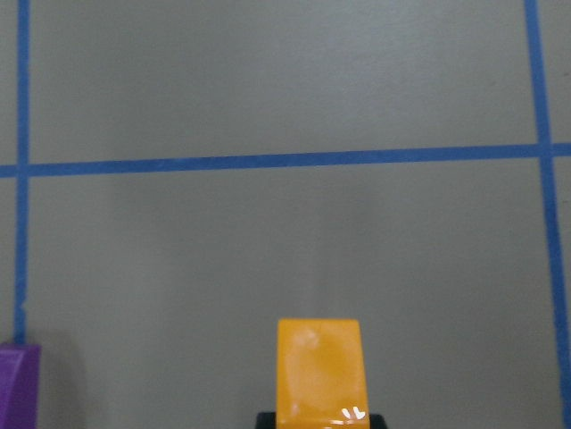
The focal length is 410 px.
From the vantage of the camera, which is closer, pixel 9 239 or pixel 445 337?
pixel 445 337

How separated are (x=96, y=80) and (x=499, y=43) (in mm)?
310

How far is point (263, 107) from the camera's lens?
31.4 cm

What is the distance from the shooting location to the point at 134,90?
0.321 metres

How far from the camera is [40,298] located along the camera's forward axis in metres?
0.310

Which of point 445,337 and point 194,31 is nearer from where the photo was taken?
point 445,337

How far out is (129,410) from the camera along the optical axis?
0.299m

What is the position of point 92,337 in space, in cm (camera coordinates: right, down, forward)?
(-14.4, 9.2, 30.5)

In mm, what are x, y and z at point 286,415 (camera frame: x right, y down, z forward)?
(0, 71, 146)

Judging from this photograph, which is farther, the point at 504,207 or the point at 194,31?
the point at 194,31

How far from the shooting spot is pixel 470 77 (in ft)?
1.012

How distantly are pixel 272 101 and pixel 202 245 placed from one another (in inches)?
4.77

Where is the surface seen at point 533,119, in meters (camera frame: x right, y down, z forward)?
(0.181, -0.069, 0.303)

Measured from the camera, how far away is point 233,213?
0.308 m

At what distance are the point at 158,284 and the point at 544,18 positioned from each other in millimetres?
353

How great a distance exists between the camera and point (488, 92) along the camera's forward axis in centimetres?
30.7

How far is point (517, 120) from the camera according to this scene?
0.304 metres

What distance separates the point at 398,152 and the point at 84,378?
0.285 metres

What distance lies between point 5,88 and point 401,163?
1.033ft

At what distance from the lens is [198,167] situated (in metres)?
0.313

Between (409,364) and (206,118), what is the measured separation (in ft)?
0.766
